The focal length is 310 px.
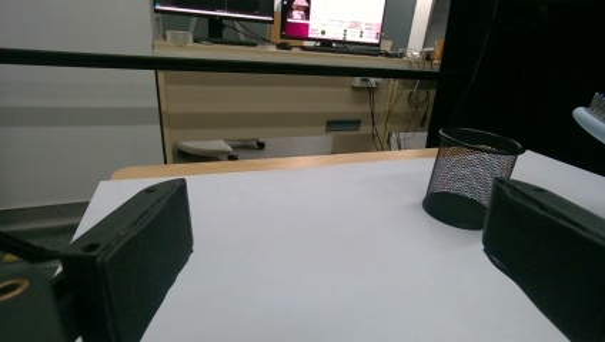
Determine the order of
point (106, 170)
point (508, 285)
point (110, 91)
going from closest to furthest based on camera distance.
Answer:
point (508, 285) < point (110, 91) < point (106, 170)

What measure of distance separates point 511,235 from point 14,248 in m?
1.439

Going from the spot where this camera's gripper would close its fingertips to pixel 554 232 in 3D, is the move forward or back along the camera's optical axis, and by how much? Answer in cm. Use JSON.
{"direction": "back", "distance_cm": 4.5}

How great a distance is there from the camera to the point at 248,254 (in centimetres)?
28.5

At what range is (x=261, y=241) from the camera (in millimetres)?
303

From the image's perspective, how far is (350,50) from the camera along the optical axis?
178.2 cm

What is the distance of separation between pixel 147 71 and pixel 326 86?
2.637 feet

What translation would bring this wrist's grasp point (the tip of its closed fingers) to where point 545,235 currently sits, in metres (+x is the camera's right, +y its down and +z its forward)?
(0.046, 0.008, -0.043)

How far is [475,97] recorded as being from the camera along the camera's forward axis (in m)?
1.423

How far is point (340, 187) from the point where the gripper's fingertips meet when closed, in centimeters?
32.0

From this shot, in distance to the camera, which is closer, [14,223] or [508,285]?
[508,285]

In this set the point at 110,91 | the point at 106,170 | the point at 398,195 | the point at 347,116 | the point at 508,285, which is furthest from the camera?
the point at 347,116

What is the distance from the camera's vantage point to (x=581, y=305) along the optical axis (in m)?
0.063

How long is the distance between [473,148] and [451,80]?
1.307 m

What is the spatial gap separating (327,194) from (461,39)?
134.4cm

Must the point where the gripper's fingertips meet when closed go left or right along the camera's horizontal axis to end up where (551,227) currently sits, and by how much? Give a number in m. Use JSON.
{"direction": "right", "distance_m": 0.047}

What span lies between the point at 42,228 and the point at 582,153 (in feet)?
7.295

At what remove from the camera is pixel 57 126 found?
119.5cm

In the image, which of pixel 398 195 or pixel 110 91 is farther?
pixel 110 91

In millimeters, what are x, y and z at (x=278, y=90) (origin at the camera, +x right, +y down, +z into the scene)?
(-116, -386, 1483)

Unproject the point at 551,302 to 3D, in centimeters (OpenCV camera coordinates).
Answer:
(5.6, 3.0, 7.0)

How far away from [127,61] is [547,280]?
3.656 ft

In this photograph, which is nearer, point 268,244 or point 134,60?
point 268,244

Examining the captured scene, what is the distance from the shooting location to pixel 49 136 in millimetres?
1197

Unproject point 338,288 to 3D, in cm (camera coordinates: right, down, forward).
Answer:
(2.9, 9.7, 25.4)

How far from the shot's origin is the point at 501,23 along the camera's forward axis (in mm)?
1333

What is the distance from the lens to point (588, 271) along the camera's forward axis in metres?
0.062
